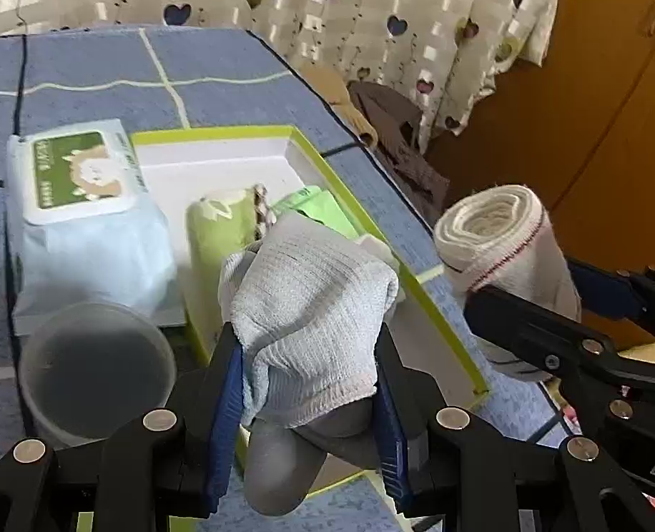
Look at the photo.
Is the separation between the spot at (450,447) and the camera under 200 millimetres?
Yes
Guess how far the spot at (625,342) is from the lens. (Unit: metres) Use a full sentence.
The spot at (625,342) lies at roughly 0.852 metres from the camera.
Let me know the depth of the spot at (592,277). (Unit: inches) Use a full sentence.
From the viewpoint of this photo, the spot at (592,277) is 6.4 inches away.
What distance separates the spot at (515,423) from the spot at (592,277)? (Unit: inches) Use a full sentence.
distance from the spot at (515,423) to the spot at (592,277) is roughly 6.5 inches
